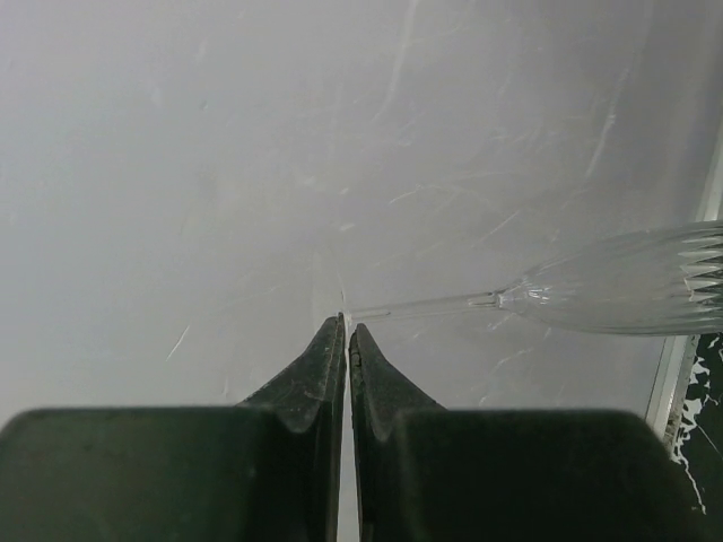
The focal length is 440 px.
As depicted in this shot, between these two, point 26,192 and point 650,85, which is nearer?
point 26,192

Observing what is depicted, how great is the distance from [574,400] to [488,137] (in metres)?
0.252

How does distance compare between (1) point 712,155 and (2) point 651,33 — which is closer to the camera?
(2) point 651,33

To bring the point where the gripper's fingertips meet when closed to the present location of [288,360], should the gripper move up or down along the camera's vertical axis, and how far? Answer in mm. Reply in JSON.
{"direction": "down", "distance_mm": 30}

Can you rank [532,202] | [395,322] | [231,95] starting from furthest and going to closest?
1. [532,202]
2. [395,322]
3. [231,95]

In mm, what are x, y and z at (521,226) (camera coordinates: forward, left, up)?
(314, -119, 34)

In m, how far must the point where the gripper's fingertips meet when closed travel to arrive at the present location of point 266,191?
0.104

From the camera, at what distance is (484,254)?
0.302m

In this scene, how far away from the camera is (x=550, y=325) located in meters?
0.353

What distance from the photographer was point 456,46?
257mm

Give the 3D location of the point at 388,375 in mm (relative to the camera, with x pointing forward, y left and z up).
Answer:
(95, -7, -22)

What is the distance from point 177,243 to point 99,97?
69mm

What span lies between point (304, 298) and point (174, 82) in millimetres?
123

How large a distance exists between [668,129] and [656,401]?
250mm

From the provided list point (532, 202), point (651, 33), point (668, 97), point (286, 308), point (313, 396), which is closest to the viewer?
point (313, 396)

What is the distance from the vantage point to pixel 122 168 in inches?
7.55

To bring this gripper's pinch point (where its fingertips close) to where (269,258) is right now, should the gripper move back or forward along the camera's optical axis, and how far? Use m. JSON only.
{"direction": "forward", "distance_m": 0.082}

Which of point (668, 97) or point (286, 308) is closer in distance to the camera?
point (286, 308)

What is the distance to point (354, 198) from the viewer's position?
247 millimetres

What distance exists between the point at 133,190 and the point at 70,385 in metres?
0.094

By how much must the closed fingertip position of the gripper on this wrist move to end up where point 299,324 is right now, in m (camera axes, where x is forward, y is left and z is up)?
(0.099, 0.028, -0.009)

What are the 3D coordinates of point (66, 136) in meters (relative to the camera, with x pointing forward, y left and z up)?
(0.180, 0.118, 0.057)

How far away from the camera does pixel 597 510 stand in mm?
29

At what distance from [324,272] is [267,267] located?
3.4cm

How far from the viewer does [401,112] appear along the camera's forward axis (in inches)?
9.80

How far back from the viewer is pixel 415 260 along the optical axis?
10.87 inches

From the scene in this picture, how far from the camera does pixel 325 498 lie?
64mm
